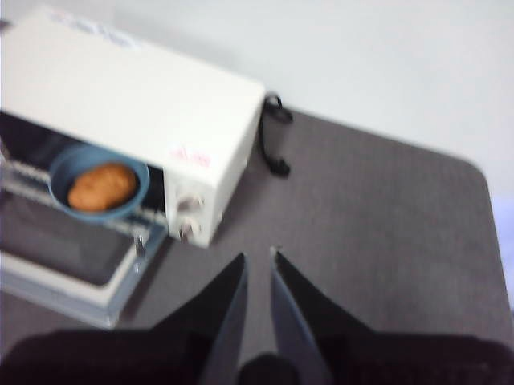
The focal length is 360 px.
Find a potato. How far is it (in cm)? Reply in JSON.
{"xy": [99, 185], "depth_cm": 46.1}
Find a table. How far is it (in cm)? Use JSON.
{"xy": [377, 224], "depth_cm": 69.0}
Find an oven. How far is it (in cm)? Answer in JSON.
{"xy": [137, 96], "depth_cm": 47.0}
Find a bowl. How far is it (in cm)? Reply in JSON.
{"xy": [139, 199], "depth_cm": 46.4}
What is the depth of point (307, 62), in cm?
72.5
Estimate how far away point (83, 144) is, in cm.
49.1
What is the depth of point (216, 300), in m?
0.09
